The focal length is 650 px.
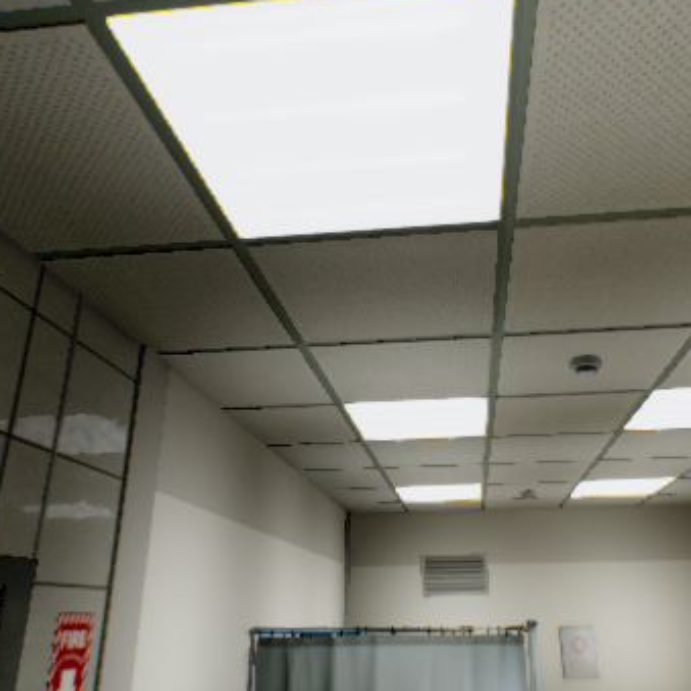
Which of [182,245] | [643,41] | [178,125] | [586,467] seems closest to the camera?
[643,41]

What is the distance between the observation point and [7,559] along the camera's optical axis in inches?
92.0

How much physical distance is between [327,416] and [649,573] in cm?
569

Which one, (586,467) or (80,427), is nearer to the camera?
(80,427)

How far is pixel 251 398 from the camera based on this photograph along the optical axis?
4224 mm

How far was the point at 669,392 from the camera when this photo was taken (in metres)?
3.99

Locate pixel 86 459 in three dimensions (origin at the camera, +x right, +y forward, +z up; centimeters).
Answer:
(-110, 288, -50)

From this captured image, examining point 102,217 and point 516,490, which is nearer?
point 102,217

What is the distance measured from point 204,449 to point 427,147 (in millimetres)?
2735

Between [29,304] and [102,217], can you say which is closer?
[102,217]

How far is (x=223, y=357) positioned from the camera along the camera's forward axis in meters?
3.58

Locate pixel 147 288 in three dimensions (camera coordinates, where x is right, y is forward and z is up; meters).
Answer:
(-0.83, 2.86, 0.24)

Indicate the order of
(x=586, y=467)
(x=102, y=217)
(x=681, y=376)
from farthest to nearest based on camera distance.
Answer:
(x=586, y=467) → (x=681, y=376) → (x=102, y=217)

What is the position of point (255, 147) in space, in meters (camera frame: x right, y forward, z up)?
(-0.26, 2.00, 0.59)

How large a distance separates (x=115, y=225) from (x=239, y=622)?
3.16m

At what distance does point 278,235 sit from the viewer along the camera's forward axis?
2443 mm

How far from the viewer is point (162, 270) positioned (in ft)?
8.89

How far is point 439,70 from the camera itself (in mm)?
1694

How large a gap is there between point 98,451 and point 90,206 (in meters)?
1.17

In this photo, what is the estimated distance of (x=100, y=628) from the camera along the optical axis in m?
2.89

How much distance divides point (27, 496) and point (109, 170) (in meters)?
1.24

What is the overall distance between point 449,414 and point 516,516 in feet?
15.1

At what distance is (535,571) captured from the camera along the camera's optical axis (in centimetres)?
814
